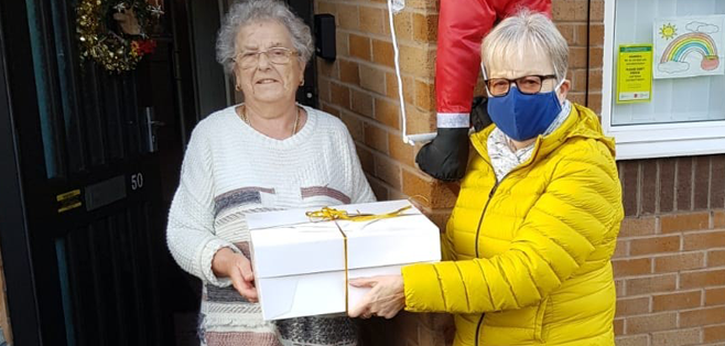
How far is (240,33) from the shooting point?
2.43 metres

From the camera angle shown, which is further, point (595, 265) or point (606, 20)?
point (606, 20)

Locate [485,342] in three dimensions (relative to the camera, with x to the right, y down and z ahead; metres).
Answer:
(0.32, 0.44, 1.96)

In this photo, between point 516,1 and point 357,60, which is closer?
point 516,1

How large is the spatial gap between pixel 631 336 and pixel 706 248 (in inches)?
18.8

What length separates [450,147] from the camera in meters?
2.07

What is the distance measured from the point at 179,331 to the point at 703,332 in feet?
9.10

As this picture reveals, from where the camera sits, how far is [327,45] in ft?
9.82

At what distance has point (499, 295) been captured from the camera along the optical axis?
1.75m

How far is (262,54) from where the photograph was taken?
239 centimetres

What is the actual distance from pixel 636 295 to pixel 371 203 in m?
1.42

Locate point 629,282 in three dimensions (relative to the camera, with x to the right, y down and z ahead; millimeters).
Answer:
(1085, 445, 3070)

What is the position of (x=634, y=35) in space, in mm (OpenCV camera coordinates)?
(1091, -551, 3036)

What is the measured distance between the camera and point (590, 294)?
6.17 ft

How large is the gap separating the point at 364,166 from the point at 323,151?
20.1 inches

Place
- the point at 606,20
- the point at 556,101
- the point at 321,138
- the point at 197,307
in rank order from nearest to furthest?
the point at 556,101 → the point at 321,138 → the point at 606,20 → the point at 197,307

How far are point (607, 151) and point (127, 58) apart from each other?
7.31 ft

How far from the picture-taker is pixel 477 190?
6.58ft

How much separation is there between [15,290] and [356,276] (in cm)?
154

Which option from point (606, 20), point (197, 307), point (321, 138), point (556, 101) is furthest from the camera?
point (197, 307)

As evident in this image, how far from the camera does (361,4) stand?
2686mm

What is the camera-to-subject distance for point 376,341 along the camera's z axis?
2936mm
